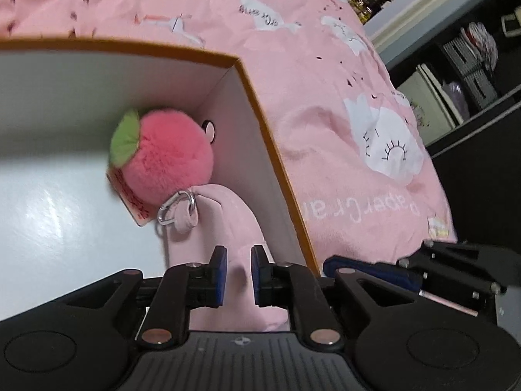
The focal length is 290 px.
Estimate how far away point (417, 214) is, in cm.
27.8
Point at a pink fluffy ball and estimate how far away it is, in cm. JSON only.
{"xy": [173, 159], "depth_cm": 21.6}
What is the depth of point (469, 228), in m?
1.38
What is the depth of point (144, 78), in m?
0.20
